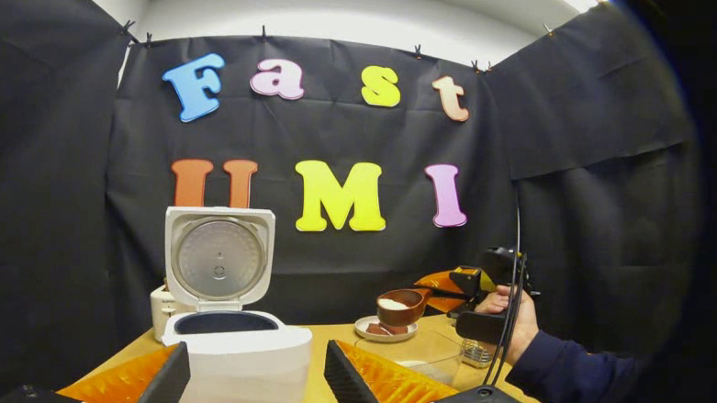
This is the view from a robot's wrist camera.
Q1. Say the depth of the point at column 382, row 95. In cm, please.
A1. Close to 121.9cm.

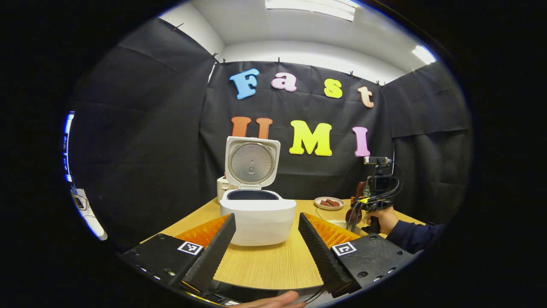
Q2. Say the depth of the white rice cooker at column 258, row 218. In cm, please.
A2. Close to 31.3cm.

